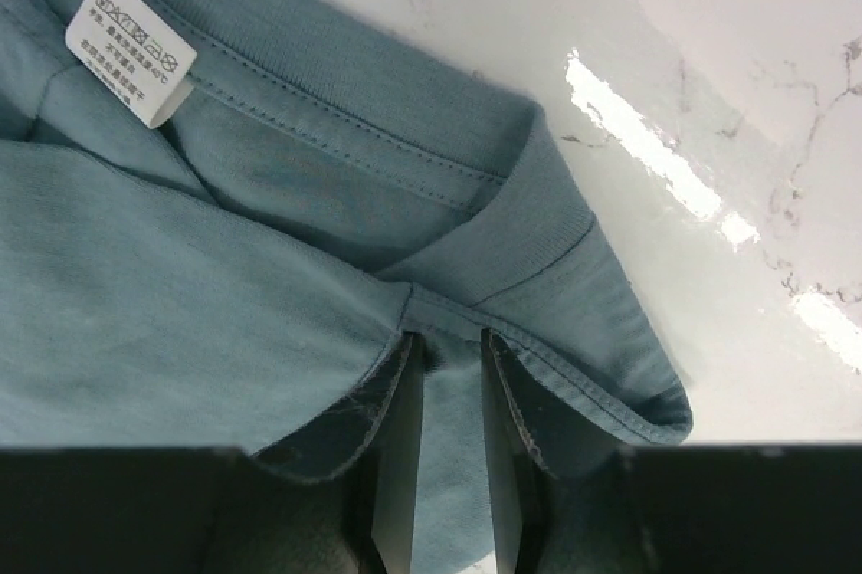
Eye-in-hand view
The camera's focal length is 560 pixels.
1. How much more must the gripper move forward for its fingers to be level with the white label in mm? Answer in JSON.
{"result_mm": 31}
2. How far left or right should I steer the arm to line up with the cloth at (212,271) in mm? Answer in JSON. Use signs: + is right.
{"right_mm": -60}
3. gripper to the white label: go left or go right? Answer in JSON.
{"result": "left"}
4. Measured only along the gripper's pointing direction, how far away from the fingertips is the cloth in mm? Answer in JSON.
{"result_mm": 11}
